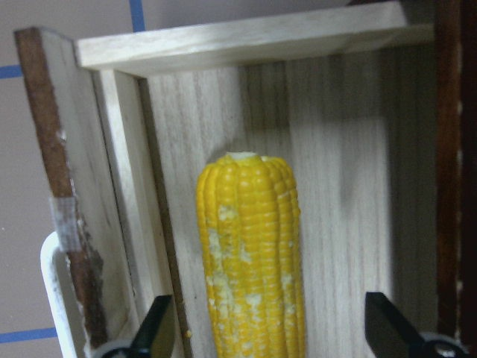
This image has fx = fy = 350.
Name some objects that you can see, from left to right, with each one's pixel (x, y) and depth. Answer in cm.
yellow corn cob: [248, 210]; 14.6 cm
wooden drawer: [352, 98]; 18.7 cm

